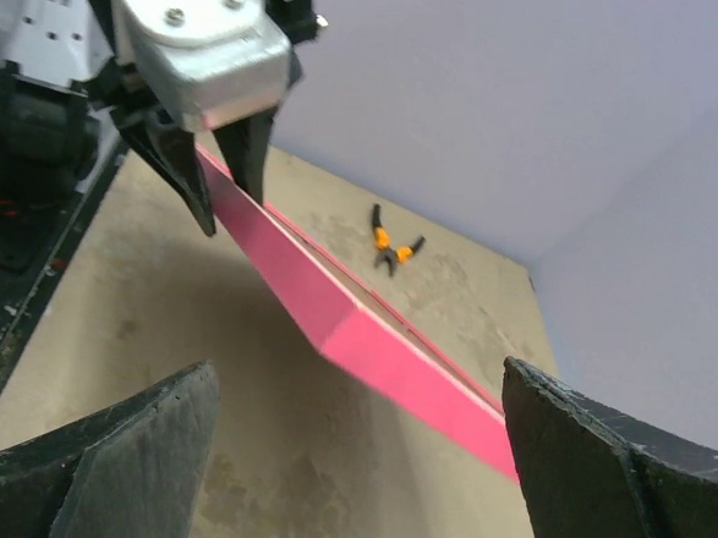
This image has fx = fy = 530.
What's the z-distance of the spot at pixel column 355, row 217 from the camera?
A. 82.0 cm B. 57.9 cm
A.
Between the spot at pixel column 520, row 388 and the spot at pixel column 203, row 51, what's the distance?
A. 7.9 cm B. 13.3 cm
B.
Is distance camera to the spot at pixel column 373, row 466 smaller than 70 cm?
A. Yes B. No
A.
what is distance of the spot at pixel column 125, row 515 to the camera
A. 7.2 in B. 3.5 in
B.
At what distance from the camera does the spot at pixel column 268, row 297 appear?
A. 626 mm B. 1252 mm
A.
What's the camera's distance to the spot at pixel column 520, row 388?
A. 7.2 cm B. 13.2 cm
B.
